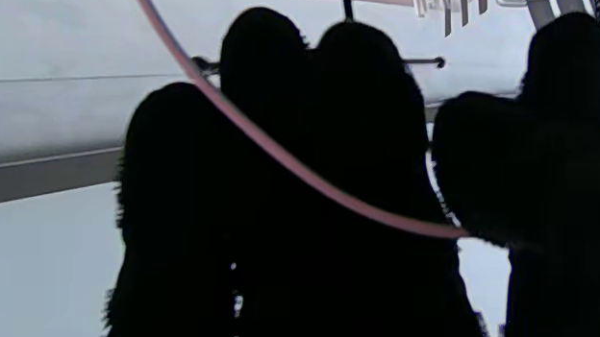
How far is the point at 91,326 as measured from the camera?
0.476 metres

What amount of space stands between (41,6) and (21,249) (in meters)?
0.182

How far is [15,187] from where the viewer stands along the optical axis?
1.427ft

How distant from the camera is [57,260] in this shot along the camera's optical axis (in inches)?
17.97

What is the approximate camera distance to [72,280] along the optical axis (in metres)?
0.464

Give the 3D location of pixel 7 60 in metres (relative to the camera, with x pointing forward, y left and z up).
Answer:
(0.428, 0.208, 0.082)

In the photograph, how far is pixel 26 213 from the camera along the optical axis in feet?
1.447

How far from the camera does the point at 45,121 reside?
17.52 inches

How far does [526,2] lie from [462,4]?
0.254 metres

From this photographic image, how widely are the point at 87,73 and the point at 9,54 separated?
54mm

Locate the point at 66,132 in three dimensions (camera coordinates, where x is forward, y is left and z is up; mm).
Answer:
(455, 175, 30)

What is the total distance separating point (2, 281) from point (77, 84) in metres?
0.152

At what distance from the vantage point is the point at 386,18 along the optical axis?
694 mm

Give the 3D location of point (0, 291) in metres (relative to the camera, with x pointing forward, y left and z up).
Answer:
(0.435, 0.205, -0.084)

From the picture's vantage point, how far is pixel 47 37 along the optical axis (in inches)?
17.48

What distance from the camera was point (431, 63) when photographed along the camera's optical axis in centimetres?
76.3
